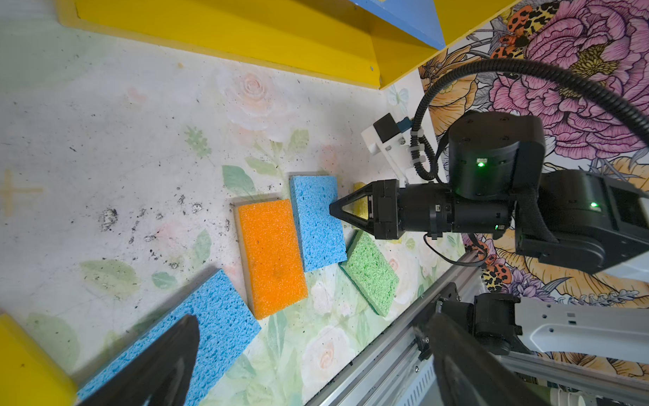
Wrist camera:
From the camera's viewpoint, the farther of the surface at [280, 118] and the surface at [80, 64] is the surface at [280, 118].
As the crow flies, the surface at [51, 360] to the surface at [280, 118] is 0.306 metres.
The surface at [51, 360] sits 0.163 metres from the camera.
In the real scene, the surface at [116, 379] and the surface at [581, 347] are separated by 0.515 metres, point to point.
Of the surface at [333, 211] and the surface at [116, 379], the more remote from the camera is the surface at [333, 211].
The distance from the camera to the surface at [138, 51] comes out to 0.229 metres.
